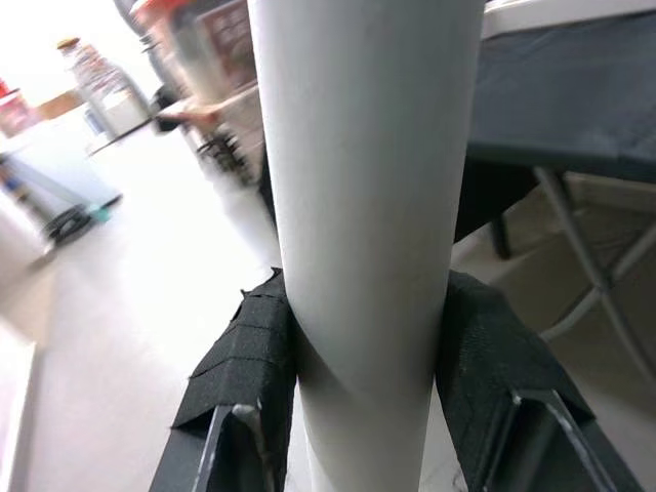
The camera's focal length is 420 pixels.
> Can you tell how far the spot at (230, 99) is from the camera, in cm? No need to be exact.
108 cm
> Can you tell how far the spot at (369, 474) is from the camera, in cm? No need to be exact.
10 cm
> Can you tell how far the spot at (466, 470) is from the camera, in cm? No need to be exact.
7 cm
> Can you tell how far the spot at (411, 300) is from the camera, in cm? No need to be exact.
7 cm
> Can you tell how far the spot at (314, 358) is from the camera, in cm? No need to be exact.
8 cm
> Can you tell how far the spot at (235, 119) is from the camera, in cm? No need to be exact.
108 cm
